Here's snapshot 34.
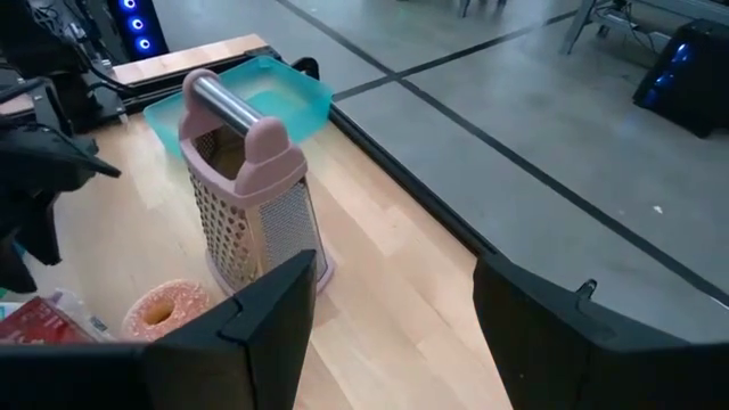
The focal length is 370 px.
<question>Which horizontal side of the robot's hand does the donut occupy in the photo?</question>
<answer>left</answer>
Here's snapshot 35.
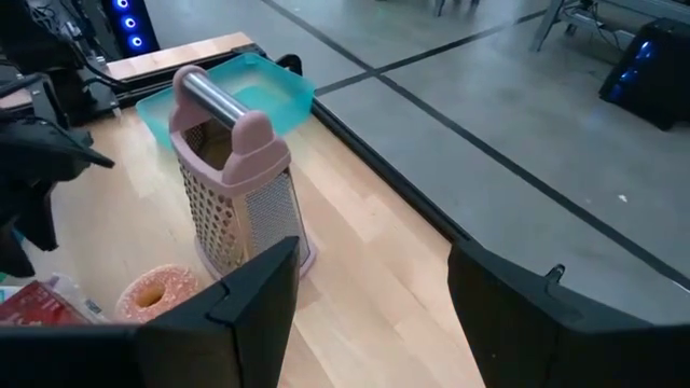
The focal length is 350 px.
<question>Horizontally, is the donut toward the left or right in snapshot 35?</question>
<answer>left</answer>
